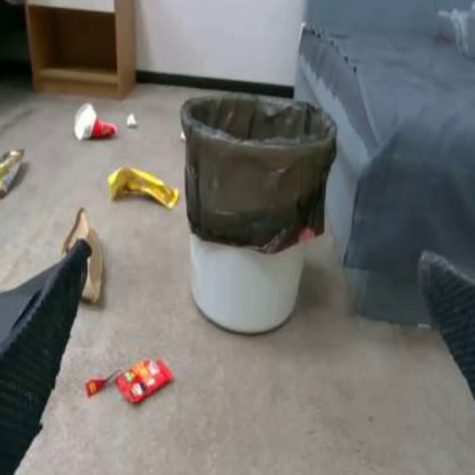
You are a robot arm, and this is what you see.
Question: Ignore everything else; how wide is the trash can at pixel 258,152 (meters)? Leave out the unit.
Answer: 0.211

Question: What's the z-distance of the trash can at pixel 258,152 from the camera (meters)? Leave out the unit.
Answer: 0.517

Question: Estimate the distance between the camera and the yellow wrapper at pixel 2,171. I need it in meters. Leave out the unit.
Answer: 0.964

